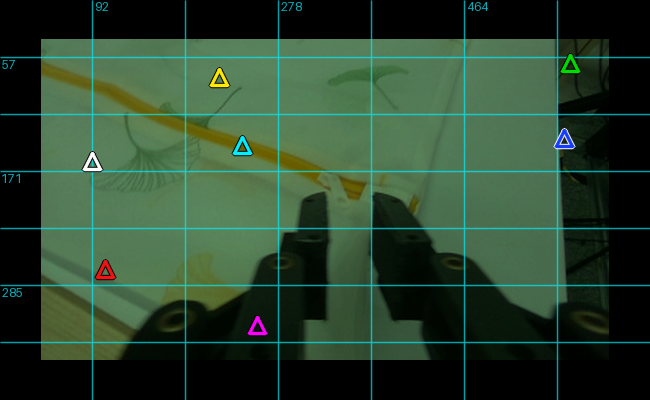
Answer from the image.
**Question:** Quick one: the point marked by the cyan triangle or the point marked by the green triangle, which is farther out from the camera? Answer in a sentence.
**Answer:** Ranking the point marked by the green triangle and the point marked by the cyan triangle by depth, the farther comes out as the point marked by the green triangle.

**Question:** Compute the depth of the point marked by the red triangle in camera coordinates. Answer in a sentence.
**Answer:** Along the camera's viewing axis, the point marked by the red triangle is 11.6cm out.

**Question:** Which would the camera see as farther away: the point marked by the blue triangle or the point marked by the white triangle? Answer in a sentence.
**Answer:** Comparing the point marked by the blue triangle with the point marked by the white triangle, the object at greater depth is the point marked by the blue triangle.

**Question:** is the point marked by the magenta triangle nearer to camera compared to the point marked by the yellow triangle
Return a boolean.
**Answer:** true

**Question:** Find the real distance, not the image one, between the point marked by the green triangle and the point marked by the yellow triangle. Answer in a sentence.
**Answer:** Between the point marked by the green triangle and the point marked by the yellow triangle, the distance is 150.0cm.

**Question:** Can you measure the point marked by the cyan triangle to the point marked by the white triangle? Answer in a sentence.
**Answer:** The point marked by the white triangle lies at a distance from the point marked by the cyan triangle of about 7.4cm.

